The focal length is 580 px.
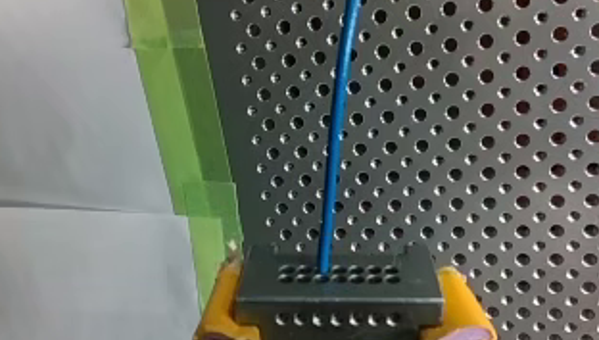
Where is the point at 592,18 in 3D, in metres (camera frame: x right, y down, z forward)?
(0.161, -0.083, 0.316)

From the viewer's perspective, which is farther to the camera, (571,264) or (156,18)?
(156,18)

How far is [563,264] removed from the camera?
363 mm

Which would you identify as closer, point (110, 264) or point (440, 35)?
point (440, 35)

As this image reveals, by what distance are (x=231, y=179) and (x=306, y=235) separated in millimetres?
66

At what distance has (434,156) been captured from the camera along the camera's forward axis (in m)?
0.36

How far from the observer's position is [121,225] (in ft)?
1.48

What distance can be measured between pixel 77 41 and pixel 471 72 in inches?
10.35

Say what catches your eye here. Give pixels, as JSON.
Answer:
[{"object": "connector", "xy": [340, 289]}]

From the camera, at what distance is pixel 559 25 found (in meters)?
0.32

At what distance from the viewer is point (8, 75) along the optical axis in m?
0.44

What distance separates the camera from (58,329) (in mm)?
519

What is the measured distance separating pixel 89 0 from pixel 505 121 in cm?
28.0

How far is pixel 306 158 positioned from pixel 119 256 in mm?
181

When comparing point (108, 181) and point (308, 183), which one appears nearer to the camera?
point (308, 183)

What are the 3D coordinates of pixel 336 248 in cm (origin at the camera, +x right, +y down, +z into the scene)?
(2.6, 5.6, 40.4)

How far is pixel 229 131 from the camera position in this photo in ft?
1.31

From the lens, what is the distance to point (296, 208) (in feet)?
1.32
